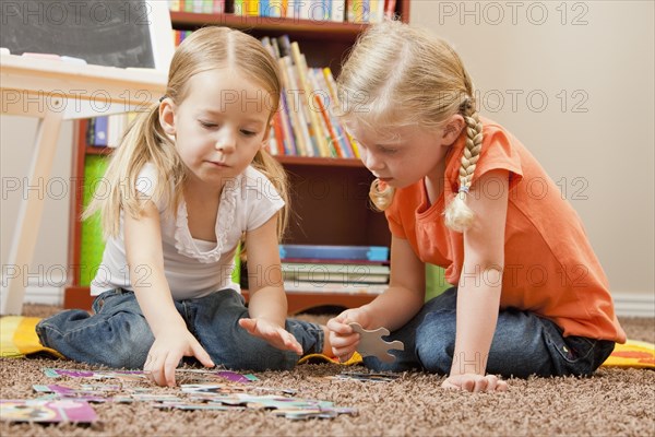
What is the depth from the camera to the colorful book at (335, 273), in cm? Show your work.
Edge pixels: (282, 273), (389, 274)
Physical size across the view ~ 20.2 cm
Size in the image = sqrt((389 - 282)**2 + (274 - 273)**2) = 107 px
Focal length ~ 1910 px
Distance = focal length * physical size / size in the image = 1910 * 20.2 / 107 = 360.6 cm
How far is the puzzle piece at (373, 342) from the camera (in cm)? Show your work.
Edge pixels: (349, 323), (403, 349)
Physical size across the view ~ 7.8 cm
Size in the image = sqrt((403 - 349)**2 + (349 - 323)**2) = 60 px
Distance = focal length * physical size / size in the image = 1910 * 7.8 / 60 = 248.3 cm
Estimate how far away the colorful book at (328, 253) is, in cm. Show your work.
Edge pixels: (280, 252), (389, 254)
Physical size across the view ~ 20.6 cm
Size in the image = sqrt((389 - 280)**2 + (254 - 252)**2) = 109 px
Distance = focal length * physical size / size in the image = 1910 * 20.6 / 109 = 361.0 cm
